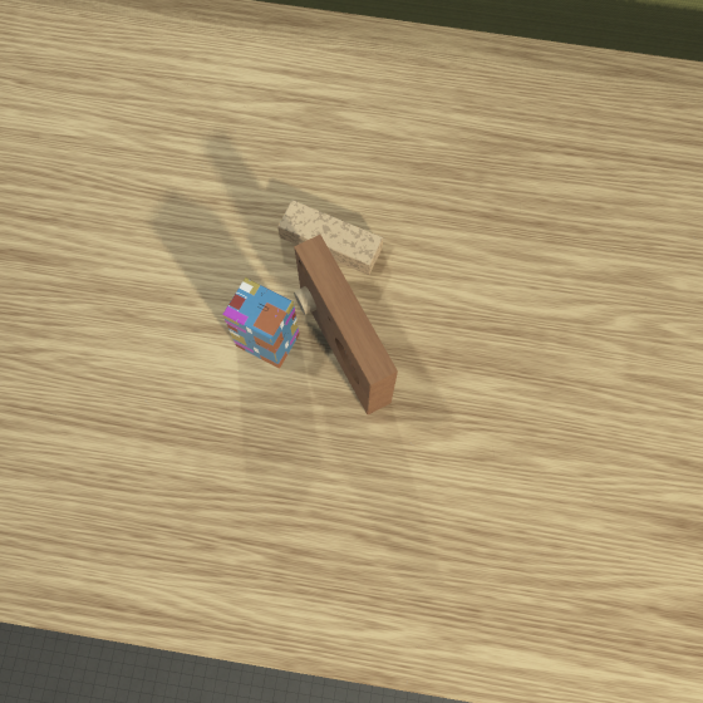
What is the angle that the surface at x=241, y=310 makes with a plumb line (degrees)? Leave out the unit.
90
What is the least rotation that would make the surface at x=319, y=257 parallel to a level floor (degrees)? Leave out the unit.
0
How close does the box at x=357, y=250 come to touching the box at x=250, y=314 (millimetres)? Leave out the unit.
76
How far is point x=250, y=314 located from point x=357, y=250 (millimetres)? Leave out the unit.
135
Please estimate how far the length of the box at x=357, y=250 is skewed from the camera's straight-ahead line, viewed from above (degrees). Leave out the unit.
66
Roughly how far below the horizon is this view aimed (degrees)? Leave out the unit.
73
